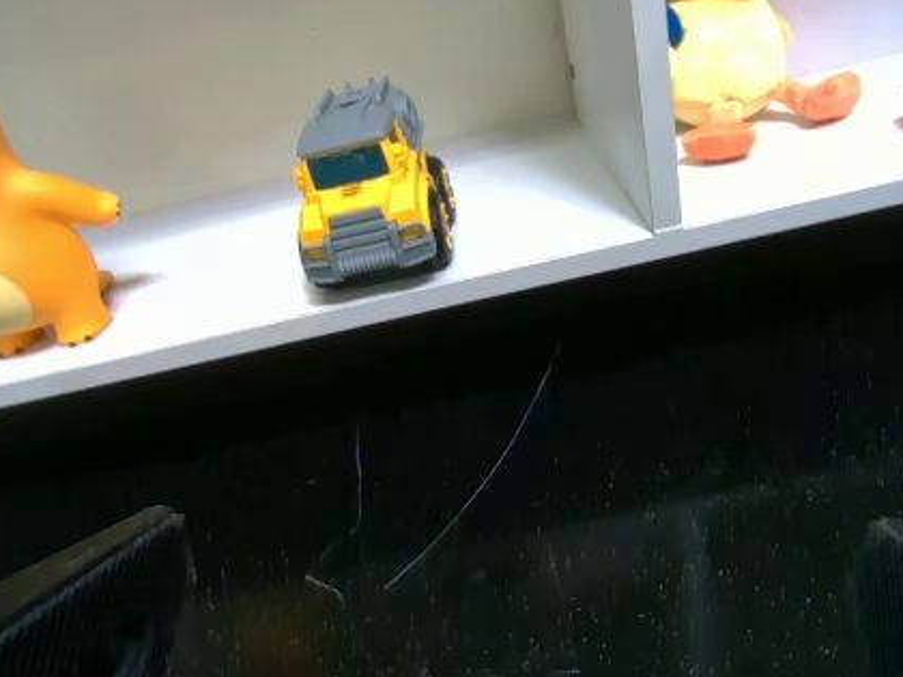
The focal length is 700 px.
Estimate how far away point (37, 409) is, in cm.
48.3
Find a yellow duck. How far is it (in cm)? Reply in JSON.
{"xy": [732, 78], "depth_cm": 33.7}
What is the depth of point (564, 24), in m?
0.423
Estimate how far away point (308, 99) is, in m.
0.442
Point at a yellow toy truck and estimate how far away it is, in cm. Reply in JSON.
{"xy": [377, 218], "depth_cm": 28.1}
